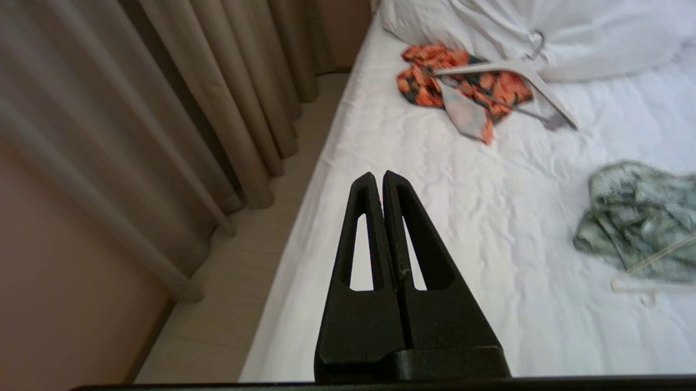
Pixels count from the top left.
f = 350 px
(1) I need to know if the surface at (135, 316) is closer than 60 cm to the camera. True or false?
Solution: false
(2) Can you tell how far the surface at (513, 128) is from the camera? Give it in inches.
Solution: Close to 37.6 in.
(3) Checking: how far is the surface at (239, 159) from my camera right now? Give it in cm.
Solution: I'd estimate 136.7 cm.
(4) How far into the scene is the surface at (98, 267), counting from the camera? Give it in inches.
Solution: The camera is 44.8 in from the surface at (98, 267).
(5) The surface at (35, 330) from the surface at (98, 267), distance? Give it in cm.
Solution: I get 22.6 cm.
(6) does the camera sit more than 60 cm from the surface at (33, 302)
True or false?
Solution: true
